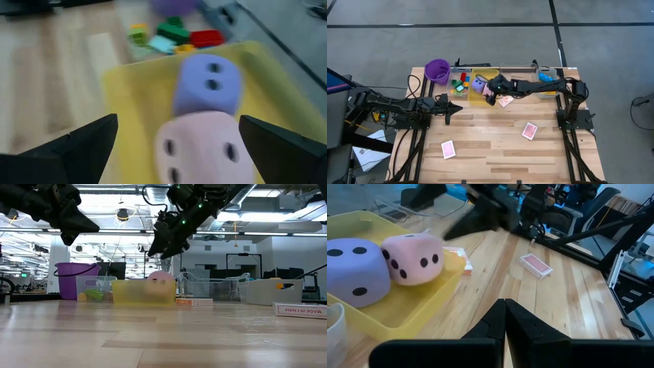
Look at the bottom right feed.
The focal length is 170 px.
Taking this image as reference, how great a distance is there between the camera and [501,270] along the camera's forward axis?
460mm

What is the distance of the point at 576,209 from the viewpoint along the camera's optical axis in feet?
6.31

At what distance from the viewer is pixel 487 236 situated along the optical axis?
58.8cm

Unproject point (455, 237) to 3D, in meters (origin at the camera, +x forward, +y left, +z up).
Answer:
(0.219, 0.048, 0.052)

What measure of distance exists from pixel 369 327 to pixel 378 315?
0.174 ft

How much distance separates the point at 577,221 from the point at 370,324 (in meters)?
2.29

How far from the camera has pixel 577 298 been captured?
47.1 centimetres

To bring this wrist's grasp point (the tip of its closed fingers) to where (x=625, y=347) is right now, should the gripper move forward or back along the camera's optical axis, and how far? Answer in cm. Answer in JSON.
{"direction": "back", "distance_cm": 7.4}

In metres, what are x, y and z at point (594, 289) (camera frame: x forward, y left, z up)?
(0.543, -0.340, -0.039)

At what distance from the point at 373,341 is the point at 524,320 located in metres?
0.25

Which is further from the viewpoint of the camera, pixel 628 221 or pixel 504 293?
pixel 628 221

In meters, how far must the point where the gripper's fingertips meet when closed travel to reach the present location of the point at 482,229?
0.15

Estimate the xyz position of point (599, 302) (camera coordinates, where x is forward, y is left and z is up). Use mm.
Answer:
(496, -326, -75)

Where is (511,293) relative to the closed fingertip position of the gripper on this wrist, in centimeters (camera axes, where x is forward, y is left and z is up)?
(29.0, -3.8, -1.8)

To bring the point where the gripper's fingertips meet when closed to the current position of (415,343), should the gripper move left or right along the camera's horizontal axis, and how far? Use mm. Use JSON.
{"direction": "left", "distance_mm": 26}

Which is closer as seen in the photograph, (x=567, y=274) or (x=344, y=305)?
(x=344, y=305)

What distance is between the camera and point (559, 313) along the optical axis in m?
0.40

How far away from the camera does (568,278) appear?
0.54 metres

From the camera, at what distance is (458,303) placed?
327mm

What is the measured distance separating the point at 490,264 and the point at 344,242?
1.011 feet

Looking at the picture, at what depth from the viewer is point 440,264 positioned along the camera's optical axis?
11.15 inches

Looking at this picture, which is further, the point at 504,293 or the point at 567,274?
the point at 567,274

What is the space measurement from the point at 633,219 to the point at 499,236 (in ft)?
1.49

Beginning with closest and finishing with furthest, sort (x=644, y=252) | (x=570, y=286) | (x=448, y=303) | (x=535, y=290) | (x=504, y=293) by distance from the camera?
(x=448, y=303)
(x=504, y=293)
(x=535, y=290)
(x=570, y=286)
(x=644, y=252)

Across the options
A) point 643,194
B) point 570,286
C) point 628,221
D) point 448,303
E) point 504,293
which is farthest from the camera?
point 643,194

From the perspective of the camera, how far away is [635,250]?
3.02 metres

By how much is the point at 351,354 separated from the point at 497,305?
0.769 feet
